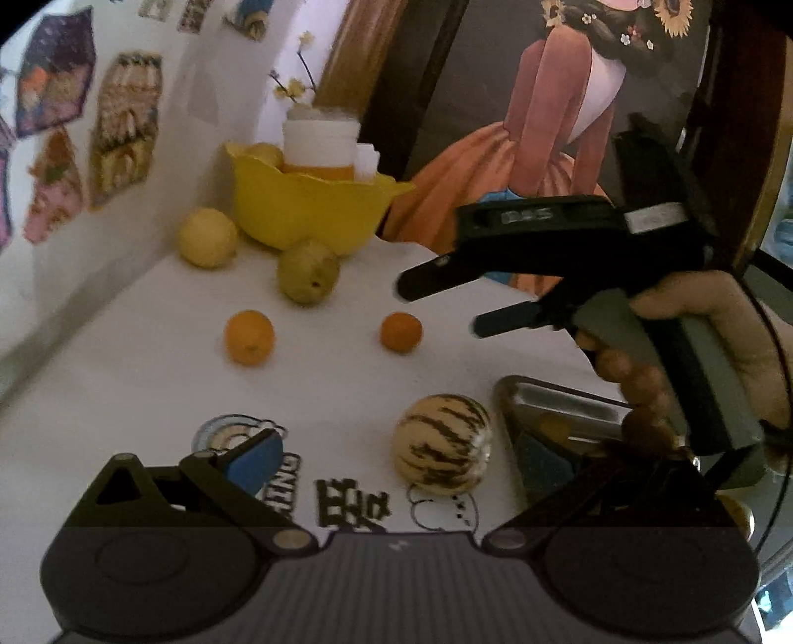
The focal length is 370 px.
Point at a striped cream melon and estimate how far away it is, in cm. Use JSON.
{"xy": [442, 444], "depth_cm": 16.1}
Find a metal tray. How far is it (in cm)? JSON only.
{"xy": [554, 402], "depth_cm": 29.5}
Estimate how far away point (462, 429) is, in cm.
16.3
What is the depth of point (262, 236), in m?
0.35
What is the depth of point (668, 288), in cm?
14.2
